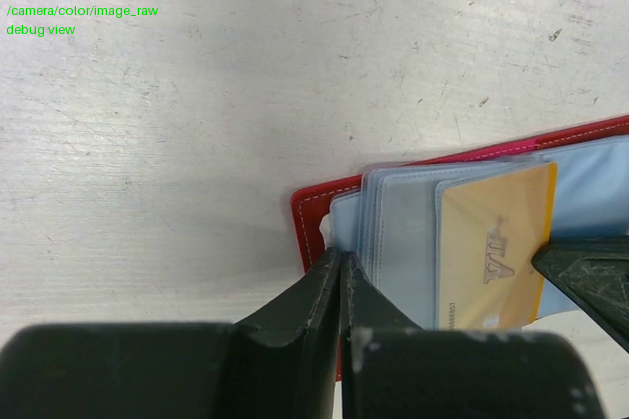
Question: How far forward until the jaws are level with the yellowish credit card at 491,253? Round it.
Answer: roughly 0.01 metres

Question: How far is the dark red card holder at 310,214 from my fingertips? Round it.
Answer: roughly 0.02 metres

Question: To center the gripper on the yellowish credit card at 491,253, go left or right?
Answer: right

